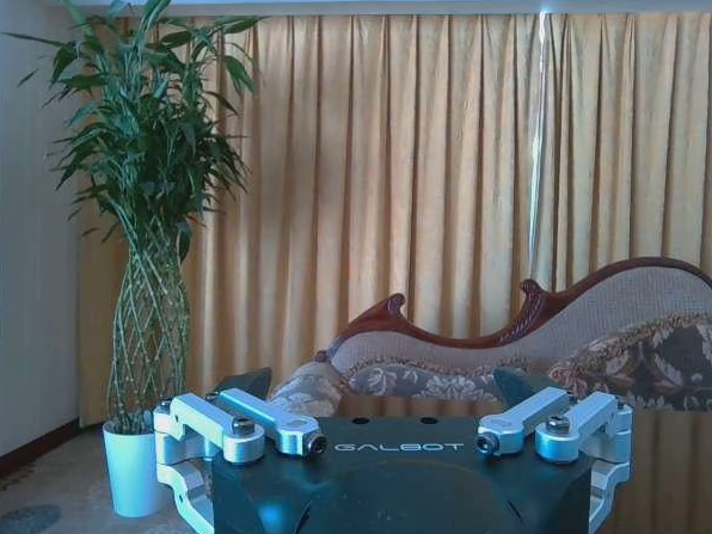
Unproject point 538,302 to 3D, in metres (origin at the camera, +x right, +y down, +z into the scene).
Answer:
(0.771, 0.152, 1.979)

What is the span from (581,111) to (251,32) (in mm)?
1813

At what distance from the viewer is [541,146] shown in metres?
2.44

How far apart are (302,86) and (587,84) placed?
4.948ft

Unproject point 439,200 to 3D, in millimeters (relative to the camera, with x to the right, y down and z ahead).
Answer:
(440, -355, 2490)

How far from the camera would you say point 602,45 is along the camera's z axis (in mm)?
2444

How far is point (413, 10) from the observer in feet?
7.97

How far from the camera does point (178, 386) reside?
6.477 feet

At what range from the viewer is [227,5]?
2.35 m

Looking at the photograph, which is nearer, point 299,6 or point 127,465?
point 127,465

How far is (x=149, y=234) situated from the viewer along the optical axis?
6.227ft

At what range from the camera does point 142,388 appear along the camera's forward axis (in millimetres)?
1951

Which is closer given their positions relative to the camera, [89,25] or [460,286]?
[89,25]

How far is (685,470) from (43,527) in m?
2.13

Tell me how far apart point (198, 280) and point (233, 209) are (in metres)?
0.43

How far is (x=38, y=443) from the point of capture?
236.7 centimetres

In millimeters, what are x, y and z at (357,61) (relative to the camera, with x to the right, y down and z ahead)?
(10, -1105, 2520)

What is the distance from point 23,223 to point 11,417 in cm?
91.9

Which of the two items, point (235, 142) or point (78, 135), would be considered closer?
point (78, 135)

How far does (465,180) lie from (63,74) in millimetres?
2124

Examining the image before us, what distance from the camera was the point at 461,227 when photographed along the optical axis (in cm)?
248.9
